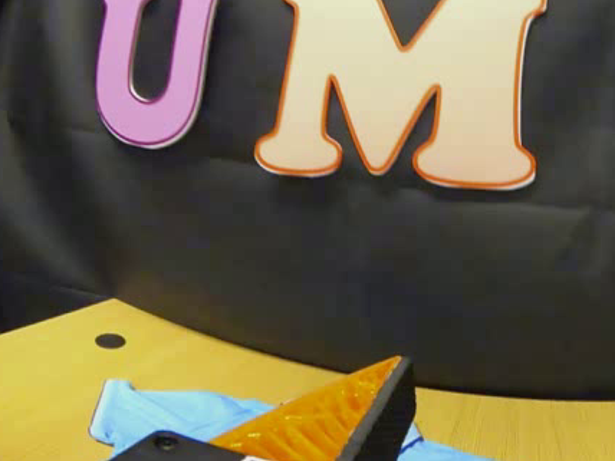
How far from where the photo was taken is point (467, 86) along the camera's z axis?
0.50 m

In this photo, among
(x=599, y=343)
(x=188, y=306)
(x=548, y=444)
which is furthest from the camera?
(x=188, y=306)

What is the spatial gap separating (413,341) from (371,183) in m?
0.25

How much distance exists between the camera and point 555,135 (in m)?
0.48

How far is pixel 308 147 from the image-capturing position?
1.884 feet

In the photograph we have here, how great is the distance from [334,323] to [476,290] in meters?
0.21

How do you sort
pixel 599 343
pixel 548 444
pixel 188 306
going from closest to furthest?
1. pixel 548 444
2. pixel 599 343
3. pixel 188 306

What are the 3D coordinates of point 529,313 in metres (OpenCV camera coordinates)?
(0.274, 0.130, 0.535)

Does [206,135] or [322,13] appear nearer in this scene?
[322,13]

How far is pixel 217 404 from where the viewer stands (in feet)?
1.84

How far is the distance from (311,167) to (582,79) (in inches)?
14.44

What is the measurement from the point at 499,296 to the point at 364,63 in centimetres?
37.3

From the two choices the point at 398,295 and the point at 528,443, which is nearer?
the point at 528,443

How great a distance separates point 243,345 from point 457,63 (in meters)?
0.57

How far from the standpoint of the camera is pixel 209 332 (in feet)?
2.44

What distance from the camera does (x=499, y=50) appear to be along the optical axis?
48.3 cm

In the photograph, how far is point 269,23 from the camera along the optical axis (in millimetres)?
567

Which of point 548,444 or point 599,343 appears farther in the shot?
point 599,343

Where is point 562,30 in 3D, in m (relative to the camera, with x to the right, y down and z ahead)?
(0.302, -0.287, 0.456)

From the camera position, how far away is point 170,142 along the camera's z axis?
0.63 metres

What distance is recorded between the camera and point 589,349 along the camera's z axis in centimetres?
52.1

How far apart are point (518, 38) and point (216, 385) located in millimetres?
666

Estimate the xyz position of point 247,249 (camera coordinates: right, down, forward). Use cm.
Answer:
(-8.7, 3.1, 65.6)
